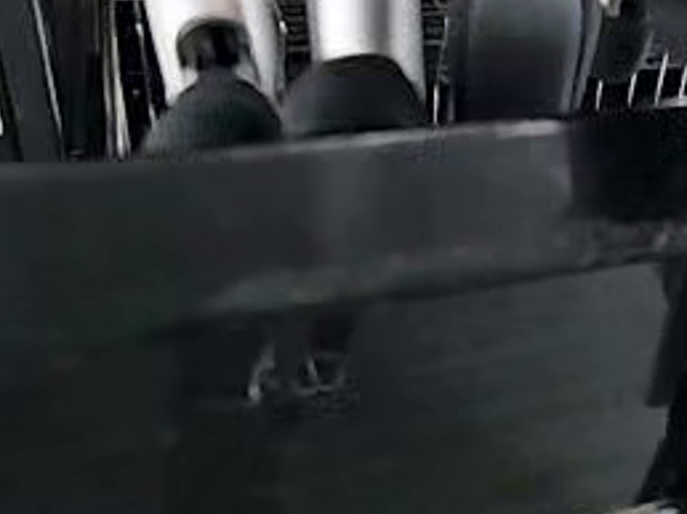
From the lens, pixel (177, 510) is about 123 mm away.
The estimated depth of pixel (139, 496) from the camera is 121 mm.
From where the picture was taken, pixel (565, 243) is about 94 mm away.
Pixel (467, 254) has a depth from the camera of 92 mm.
Of the pair pixel (352, 147) and pixel (485, 435), the one farther out is pixel (485, 435).
Pixel (195, 296) lies at roughly 89 mm from the camera.
The 3D distance between pixel (177, 510) and pixel (195, 296) comes to 46 mm.
